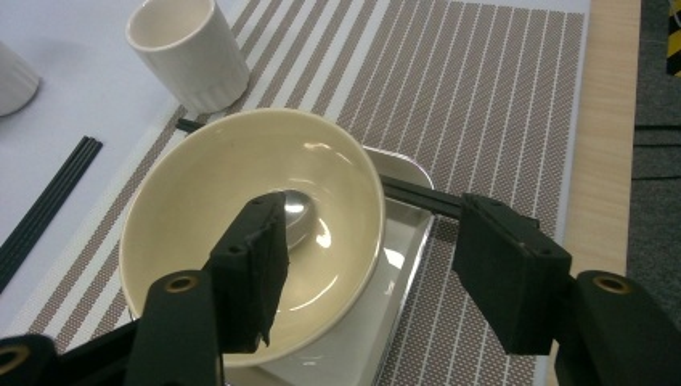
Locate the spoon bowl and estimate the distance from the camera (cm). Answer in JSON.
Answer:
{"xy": [297, 211], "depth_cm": 19.9}

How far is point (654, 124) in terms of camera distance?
912 millimetres

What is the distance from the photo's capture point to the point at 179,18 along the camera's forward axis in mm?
257

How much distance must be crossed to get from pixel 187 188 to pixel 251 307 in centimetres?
13.5

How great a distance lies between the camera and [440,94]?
254 millimetres

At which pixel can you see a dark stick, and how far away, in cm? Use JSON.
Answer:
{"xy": [416, 193], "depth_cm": 19.6}

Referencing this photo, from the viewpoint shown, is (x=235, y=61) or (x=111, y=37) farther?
(x=111, y=37)

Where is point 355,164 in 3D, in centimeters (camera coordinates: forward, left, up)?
(16.9, -0.8, 1.4)

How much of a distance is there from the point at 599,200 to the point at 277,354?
22.0 centimetres

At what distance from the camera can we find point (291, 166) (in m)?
0.205

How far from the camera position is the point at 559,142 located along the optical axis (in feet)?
0.737

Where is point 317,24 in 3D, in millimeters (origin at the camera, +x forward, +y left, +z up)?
(307, 20, 149)

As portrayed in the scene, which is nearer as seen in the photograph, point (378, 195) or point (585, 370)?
point (585, 370)

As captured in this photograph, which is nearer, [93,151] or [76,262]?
[76,262]

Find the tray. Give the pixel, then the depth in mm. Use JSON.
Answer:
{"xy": [402, 242], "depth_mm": 210}

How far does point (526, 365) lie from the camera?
0.176 m

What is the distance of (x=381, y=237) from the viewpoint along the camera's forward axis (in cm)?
14.3

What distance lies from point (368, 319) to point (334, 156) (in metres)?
0.092

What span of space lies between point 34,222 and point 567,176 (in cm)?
36.9

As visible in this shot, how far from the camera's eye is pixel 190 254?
18.8 cm
